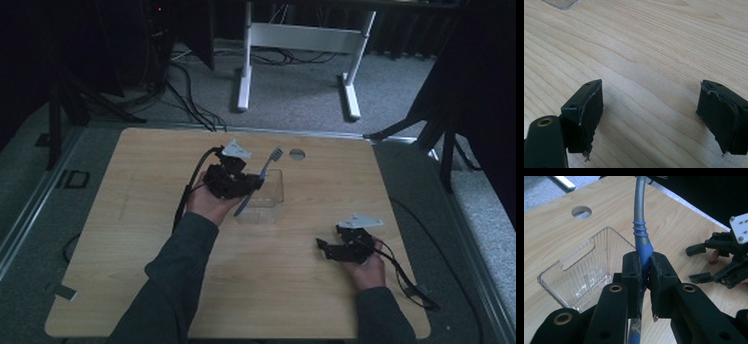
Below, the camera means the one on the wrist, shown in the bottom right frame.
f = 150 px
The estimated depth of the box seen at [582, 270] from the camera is 8.4 in.
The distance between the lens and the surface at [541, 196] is 48.2 in.
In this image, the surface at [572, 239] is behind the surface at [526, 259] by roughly 1.8 in.
